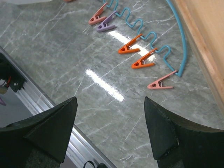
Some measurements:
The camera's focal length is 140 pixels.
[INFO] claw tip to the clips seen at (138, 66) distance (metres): 0.221
